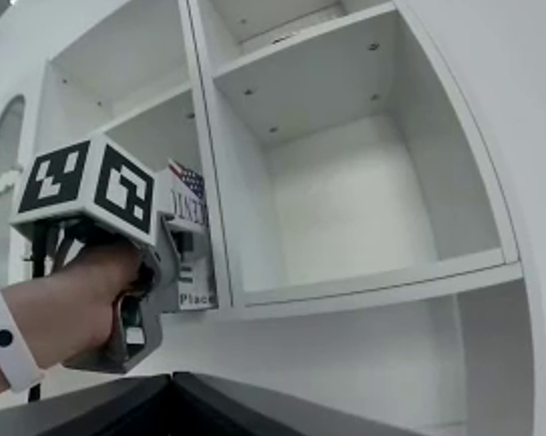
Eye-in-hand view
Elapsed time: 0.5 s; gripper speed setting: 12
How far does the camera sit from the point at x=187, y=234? 26.8 cm
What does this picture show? A person's hand holds a gripper device with black-and-white square markers on it, next to a white shelving unit.
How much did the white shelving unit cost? I can't tell from the photo.
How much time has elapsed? 0.5 s
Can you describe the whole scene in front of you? A white shelving unit with mostly empty compartments fills much of the view, seen from below at a tilt. On the left, a hand with a white wristband holds a gripper device topped with black-and-white markers, near a printed item with a flag design. Dark jaws are visible along the bottom edge.
